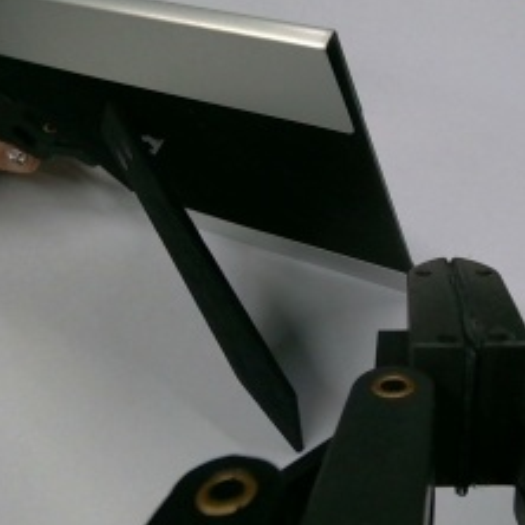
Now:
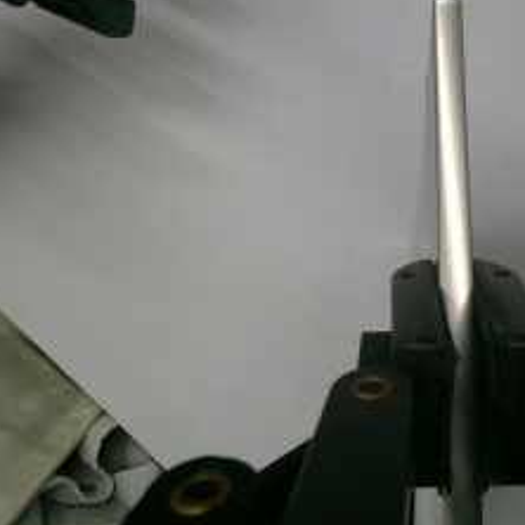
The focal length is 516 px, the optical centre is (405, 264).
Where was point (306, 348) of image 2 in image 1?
[88, 408]
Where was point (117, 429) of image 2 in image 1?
out of view
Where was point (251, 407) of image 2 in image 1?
[0, 473]
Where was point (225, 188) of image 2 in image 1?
[65, 242]
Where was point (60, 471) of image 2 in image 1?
out of view
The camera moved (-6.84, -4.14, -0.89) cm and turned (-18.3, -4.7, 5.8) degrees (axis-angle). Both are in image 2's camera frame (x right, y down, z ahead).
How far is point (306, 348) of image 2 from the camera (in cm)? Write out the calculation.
Same point in image 1: (88, 408)
Lens distortion: small
Corrected for the turn = (88, 408) rotated by (18.3, 4.7, -5.8) degrees = (162, 264)
Parallax in x = 162 - 306 = -144 px
Pixels from centre = 162 - 405 = -243 px
Depth = (focal length * move right - pixels from centre * move ahead) / parallax = (516 * (-6.84) - (-243) * (-0.89)) / (-144) = (-3529.44 - 216.27) / (-144) = -3745.71 / (-144) = 26.0 cm
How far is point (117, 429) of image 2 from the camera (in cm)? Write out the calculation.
Same point in image 1: out of view, so can't triangulate
Depth ≈ 31.7 cm
